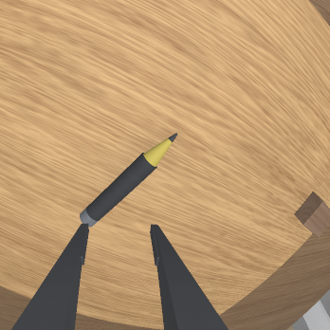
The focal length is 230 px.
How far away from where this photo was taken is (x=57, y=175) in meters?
0.147

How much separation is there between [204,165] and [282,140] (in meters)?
0.069

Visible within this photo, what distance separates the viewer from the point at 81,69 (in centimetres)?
11.9

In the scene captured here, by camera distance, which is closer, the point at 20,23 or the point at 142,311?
the point at 20,23

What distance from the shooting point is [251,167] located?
17.3 cm

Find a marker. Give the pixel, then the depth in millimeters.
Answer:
(125, 183), 144 millimeters

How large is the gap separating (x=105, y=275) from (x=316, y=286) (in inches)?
16.28

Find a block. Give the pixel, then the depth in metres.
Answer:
[315,214], 0.192 metres

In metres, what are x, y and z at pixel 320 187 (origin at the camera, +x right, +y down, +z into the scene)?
(0.164, 0.023, 0.203)

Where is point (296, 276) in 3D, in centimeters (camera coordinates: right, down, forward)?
(21.4, 16.9, 29.2)

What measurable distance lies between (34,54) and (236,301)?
14.32 inches

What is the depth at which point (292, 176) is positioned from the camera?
7.37 inches

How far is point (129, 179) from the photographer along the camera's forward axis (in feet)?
0.470

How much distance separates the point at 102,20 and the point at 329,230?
0.346 meters

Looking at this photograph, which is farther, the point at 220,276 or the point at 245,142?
the point at 220,276

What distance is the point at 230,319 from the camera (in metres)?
0.318

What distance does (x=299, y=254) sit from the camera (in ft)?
0.854

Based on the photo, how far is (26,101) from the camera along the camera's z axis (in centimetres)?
12.0
